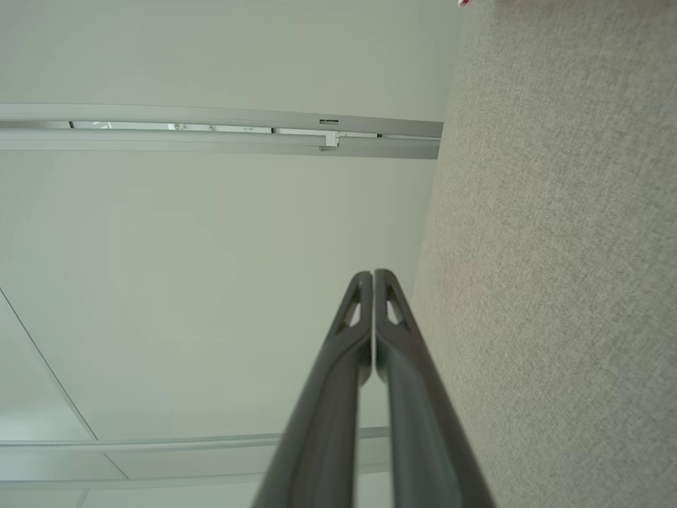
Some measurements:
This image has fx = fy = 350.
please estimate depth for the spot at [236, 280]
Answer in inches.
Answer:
It's about 33.5in away.
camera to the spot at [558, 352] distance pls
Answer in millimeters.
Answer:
Roughly 176mm from the viewpoint.
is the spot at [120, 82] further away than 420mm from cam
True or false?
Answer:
true
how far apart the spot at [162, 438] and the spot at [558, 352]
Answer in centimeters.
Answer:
About 134.3cm.
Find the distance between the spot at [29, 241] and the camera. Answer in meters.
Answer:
Roughly 0.781m from the viewpoint.
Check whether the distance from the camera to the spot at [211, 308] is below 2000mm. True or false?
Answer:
true
